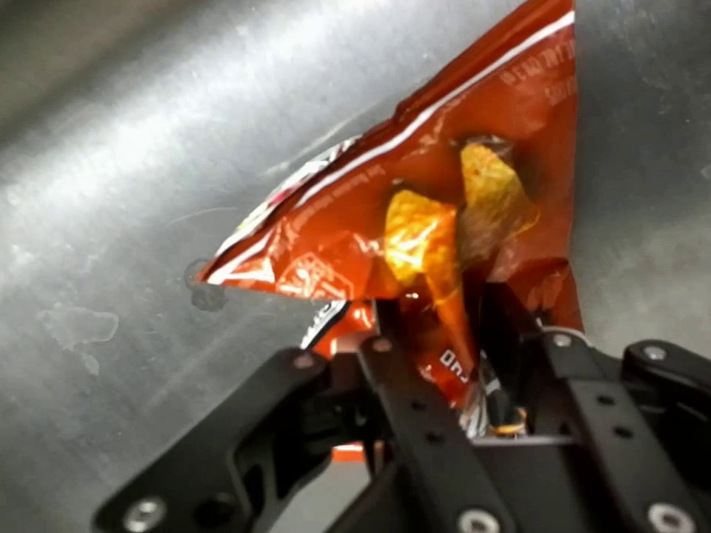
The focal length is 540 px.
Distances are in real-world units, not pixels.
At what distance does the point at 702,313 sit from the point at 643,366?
0.390 ft

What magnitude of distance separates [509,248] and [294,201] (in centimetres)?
6.3

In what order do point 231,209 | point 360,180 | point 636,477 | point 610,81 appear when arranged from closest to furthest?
point 636,477
point 360,180
point 610,81
point 231,209

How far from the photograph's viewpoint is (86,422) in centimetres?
25.7

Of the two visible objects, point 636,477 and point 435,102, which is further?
point 435,102

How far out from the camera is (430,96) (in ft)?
0.493

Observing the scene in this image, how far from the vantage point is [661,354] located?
0.117 meters

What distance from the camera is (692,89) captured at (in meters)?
0.176

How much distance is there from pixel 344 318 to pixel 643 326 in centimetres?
12.5

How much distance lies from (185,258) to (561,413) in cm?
16.5

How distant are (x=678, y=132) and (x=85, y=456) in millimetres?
287

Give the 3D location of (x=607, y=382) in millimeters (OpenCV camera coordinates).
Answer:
(46, 21, 100)

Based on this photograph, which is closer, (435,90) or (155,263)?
(435,90)

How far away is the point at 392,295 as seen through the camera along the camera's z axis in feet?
0.469

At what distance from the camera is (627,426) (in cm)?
8.8

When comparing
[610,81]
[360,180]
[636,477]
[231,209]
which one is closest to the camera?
[636,477]

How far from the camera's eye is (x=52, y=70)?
0.621 ft

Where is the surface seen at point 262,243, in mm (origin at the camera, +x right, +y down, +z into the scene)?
(-25, -6, 146)

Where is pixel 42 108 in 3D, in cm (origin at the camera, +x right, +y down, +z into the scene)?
(-11.6, -5.9, 19.7)

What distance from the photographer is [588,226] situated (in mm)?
200

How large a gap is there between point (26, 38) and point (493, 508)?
0.201 metres

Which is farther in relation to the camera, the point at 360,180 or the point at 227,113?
the point at 227,113

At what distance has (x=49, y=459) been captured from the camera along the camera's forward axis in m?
0.256
